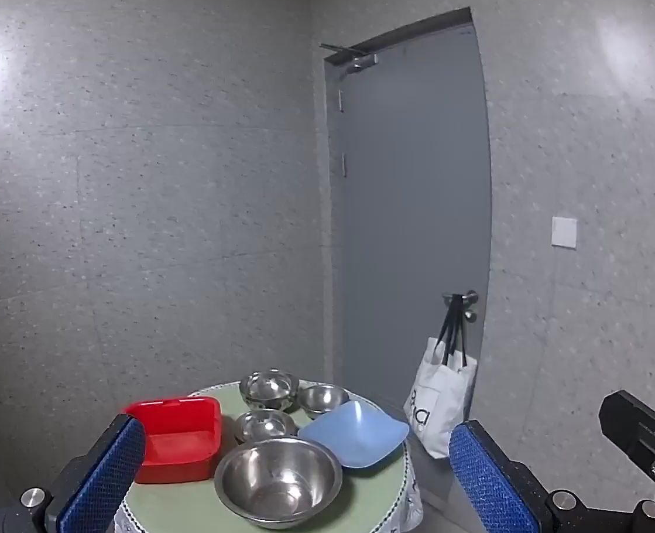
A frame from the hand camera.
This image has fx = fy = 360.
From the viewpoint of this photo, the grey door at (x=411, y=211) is 112.6 centimeters away.
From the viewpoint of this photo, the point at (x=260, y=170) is 124.2 centimeters away.
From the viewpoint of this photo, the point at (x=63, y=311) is 86.6 centimeters away.
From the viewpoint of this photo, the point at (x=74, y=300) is 88.7 centimeters away.
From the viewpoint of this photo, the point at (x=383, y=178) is 120.7 centimeters away.
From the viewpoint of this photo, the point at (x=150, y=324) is 105.2 centimeters away.
